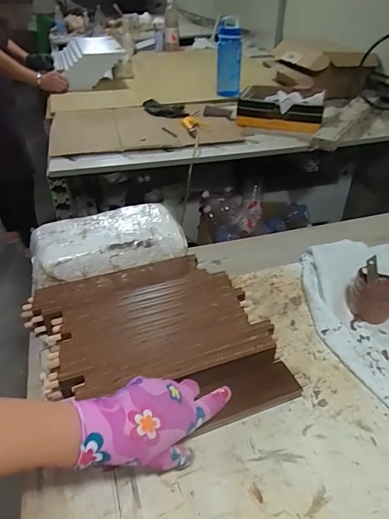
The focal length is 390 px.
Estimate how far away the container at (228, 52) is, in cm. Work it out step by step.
Opposite edges: (229, 16), (229, 97)
True size ~ 35.1 cm
Size in pixels = 97 - 16 = 81 px
Depth = focal length * true size / size in pixels = 390 * 35.1 / 81 = 169.0 cm
